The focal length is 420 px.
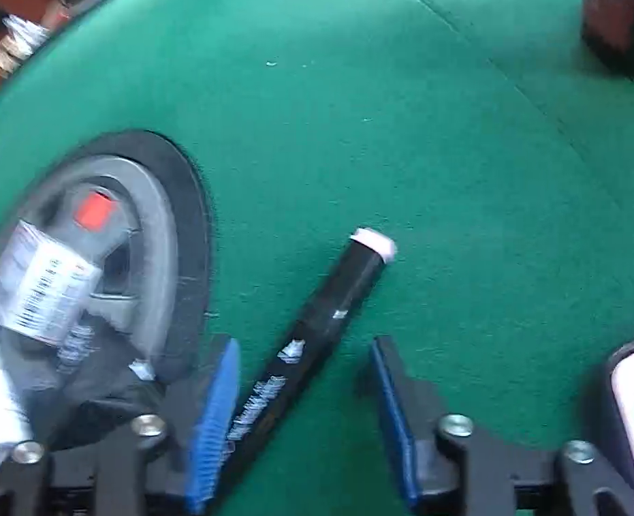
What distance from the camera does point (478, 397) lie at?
12.1cm

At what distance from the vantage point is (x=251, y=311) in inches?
6.36

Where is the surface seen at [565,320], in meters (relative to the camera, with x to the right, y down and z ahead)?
(0.082, 0.021, 0.121)

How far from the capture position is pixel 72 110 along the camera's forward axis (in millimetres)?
294

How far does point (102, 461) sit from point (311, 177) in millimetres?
139

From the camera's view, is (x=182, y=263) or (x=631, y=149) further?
(x=182, y=263)

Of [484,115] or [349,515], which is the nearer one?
[349,515]

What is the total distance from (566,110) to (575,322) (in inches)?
3.58

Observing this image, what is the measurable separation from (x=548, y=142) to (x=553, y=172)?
0.048 feet

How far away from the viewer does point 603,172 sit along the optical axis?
133mm

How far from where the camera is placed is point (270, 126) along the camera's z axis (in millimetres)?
199

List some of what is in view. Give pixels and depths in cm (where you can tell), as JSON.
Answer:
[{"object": "pink cap", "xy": [375, 244], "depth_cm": 14.1}, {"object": "dark bottle", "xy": [633, 0]}]

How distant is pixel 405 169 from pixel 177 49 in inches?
8.15

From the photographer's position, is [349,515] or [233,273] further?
[233,273]

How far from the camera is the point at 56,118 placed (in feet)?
0.981

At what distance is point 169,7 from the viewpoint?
31.0cm

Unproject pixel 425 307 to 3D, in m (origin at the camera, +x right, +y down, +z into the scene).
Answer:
(0.037, 0.017, 0.139)

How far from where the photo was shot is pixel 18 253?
6.83 inches
